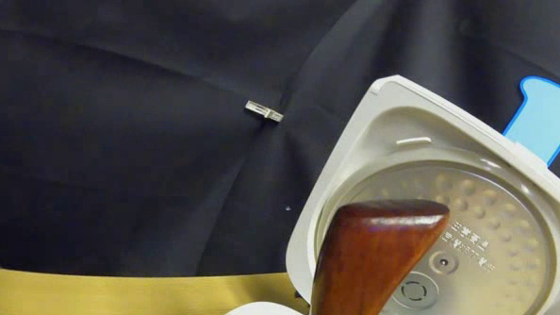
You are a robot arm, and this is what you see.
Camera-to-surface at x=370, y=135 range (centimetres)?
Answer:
18.8
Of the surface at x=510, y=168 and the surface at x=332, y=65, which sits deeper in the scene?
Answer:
surface at x=332, y=65
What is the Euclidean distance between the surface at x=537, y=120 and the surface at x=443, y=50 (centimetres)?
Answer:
25.2
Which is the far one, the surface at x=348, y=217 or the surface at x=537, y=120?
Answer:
surface at x=537, y=120
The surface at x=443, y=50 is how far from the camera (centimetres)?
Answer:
53.4
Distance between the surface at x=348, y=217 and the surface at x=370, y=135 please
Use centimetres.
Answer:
12.1
